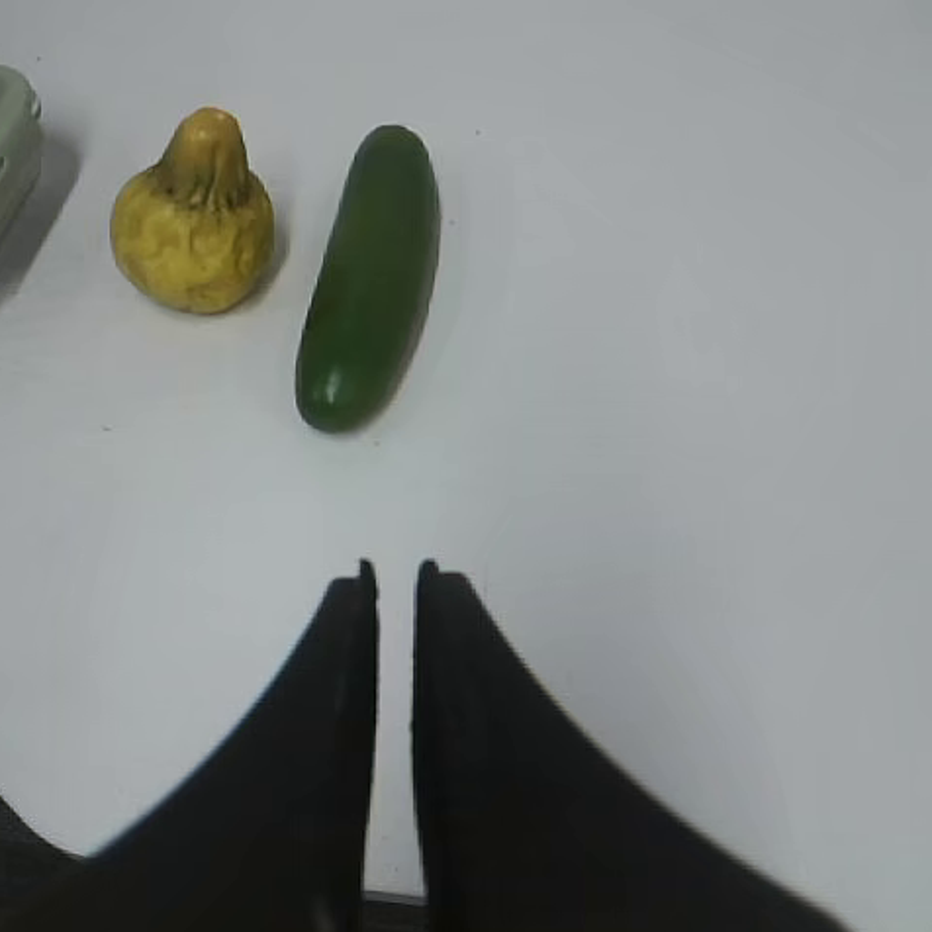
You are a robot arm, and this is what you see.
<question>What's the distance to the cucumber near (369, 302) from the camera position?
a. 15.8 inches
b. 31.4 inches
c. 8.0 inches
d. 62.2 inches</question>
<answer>a</answer>
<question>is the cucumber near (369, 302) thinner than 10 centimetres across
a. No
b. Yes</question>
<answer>b</answer>
